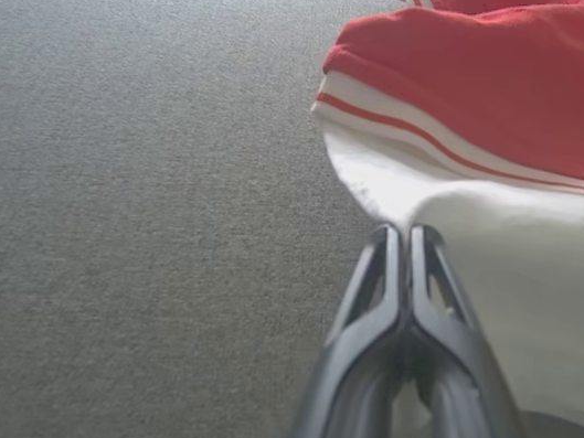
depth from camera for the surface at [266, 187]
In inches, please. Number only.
7.7

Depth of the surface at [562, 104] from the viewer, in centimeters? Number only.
19.8

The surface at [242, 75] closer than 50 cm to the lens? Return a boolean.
true

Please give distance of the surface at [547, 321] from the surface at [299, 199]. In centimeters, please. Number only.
9.2

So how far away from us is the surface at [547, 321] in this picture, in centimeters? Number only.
13.3

